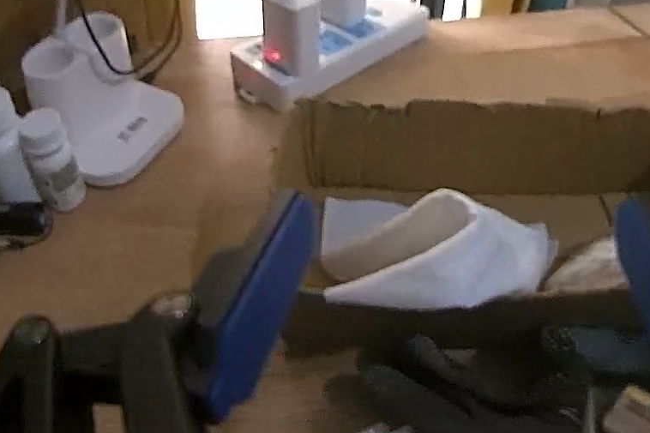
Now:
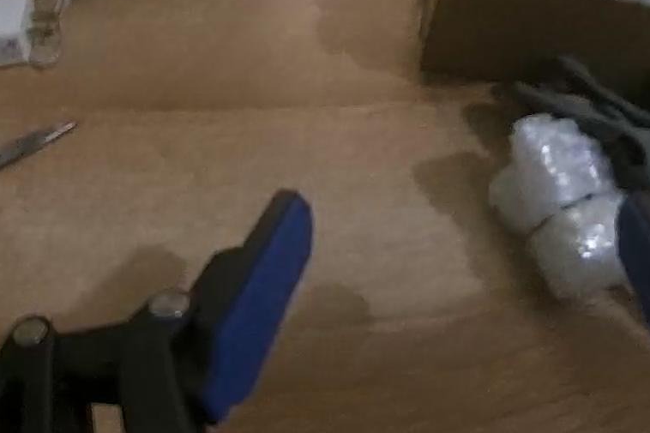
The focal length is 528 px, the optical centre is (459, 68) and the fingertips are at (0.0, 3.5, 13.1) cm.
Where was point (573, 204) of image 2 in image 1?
out of view
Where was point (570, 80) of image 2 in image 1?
[420, 367]
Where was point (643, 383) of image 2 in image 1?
out of view
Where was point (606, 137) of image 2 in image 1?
out of view
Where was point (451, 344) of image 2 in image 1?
out of view
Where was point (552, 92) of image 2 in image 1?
[397, 385]
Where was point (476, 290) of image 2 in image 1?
out of view
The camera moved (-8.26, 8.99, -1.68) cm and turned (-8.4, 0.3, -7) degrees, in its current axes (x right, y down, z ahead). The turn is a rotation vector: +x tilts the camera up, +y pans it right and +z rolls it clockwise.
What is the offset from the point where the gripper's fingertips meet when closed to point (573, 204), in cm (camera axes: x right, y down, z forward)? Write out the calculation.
Same point in image 1: out of view, so can't triangulate
Depth ≈ 17.7 cm
Right of the camera ≈ 4.0 cm
Down from the camera ≈ 4.7 cm
From the fingertips = (right, down, depth) - fingertips = (4.0, 4.7, 17.7) - (0.0, 3.5, 13.1) = (4.0, 1.2, 4.6) cm
Is that point where the fingertips would close? no
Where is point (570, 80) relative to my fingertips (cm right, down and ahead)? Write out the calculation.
Same point in image 1: (420, 367)
Lens distortion: too large to triangulate
Depth ≈ 24.0 cm
Right of the camera ≈ 5.2 cm
Down from the camera ≈ 0.5 cm
From the fingertips = (right, down, depth) - fingertips = (5.2, 0.5, 24.0) - (0.0, 3.5, 13.1) = (5.2, -3.0, 10.9) cm
Is that point where the fingertips would close? no
